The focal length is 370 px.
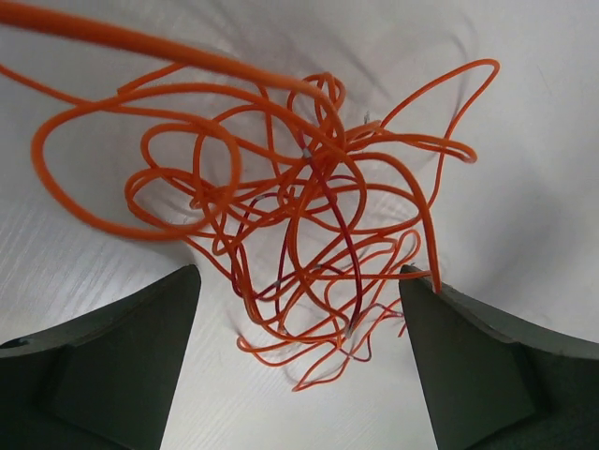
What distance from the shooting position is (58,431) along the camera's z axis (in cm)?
6.8

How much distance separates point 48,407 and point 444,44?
0.161 meters

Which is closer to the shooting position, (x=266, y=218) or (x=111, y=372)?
(x=111, y=372)

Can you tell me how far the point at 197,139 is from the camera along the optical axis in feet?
0.414

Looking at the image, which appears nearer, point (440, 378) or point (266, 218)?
point (440, 378)

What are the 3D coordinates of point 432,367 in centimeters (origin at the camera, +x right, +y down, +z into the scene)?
(4.4, 4.0, 10.9)

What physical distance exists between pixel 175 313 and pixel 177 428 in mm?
137

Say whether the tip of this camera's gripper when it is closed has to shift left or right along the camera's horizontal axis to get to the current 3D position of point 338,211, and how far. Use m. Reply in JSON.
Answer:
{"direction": "right", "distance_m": 0.022}

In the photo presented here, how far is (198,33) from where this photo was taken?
108mm

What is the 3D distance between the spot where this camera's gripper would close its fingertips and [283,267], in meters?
0.021

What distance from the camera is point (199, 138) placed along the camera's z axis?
12.6cm

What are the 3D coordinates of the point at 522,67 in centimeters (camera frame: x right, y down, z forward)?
(10.2, -7.3, 15.3)

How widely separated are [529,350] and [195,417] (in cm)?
20.5

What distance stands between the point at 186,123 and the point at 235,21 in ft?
0.116

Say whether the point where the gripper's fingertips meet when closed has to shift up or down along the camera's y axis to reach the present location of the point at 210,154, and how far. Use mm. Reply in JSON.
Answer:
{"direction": "up", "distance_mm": 46}

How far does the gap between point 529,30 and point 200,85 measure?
0.446 feet

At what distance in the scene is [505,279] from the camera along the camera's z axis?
250 millimetres

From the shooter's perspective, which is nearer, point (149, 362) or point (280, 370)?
point (149, 362)

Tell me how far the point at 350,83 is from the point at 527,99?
9.5cm

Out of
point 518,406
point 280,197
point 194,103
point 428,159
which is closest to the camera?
point 518,406

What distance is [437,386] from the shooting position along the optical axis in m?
0.106

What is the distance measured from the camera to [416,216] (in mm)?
183

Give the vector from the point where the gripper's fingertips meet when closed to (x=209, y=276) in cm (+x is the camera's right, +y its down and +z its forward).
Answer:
(-3.4, 0.1, 1.2)

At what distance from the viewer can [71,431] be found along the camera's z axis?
2.77 inches

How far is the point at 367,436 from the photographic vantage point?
1.041ft

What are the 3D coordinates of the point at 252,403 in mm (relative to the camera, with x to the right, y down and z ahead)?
(-23, 106, 230)

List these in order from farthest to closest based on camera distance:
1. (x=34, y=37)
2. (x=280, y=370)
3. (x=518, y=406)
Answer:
1. (x=280, y=370)
2. (x=34, y=37)
3. (x=518, y=406)
